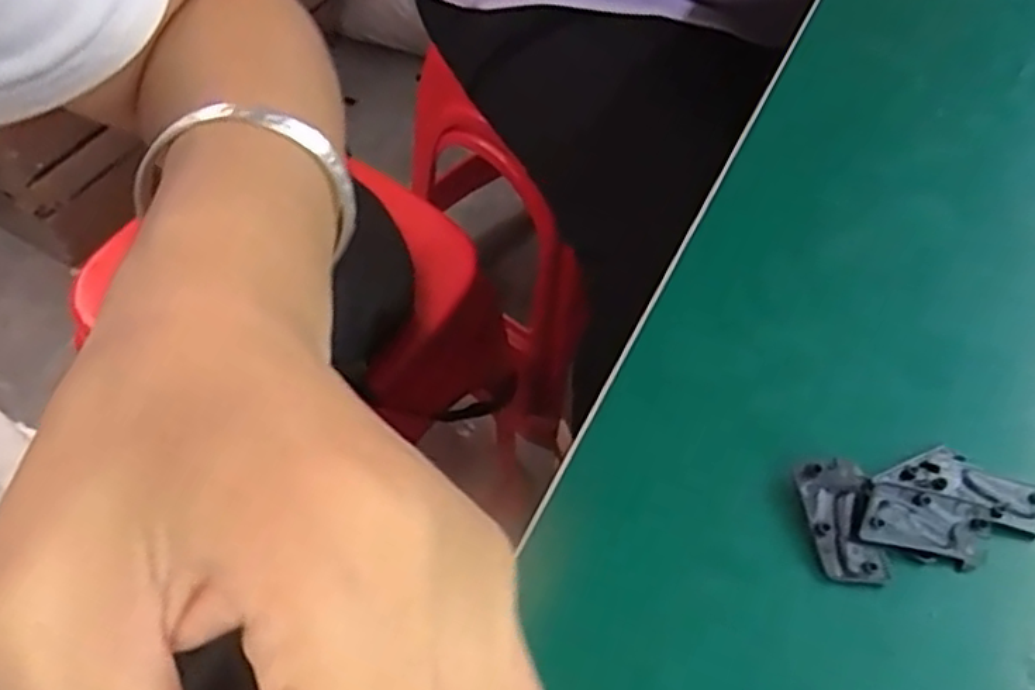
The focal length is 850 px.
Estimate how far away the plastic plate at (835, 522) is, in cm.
22.7
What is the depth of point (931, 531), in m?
0.22
